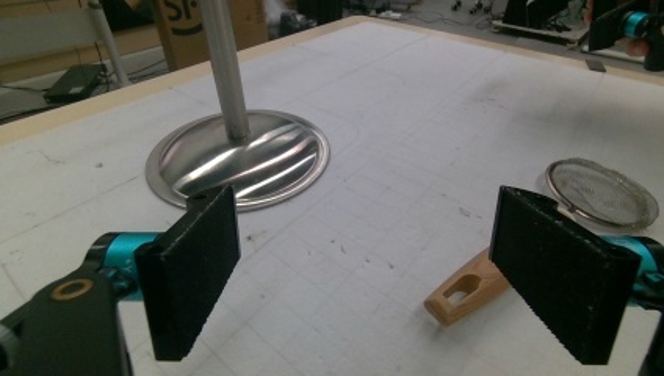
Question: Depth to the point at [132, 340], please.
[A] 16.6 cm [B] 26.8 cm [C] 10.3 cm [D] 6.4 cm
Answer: A

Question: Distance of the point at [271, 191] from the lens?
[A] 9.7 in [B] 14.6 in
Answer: A

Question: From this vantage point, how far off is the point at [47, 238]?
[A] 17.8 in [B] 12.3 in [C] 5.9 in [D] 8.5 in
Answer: D

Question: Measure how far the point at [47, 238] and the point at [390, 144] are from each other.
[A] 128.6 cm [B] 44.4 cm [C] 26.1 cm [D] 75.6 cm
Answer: C

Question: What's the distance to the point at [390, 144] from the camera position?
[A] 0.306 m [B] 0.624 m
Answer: A

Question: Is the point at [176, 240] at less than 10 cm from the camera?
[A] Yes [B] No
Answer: A

